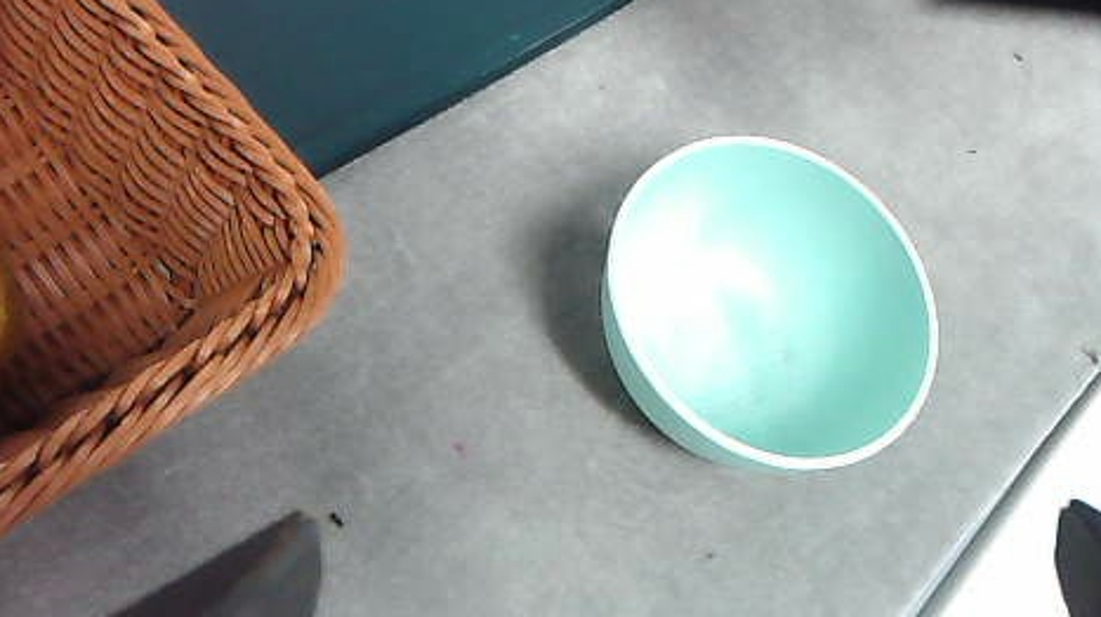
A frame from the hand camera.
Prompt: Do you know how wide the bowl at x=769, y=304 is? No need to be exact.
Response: about 12 centimeters

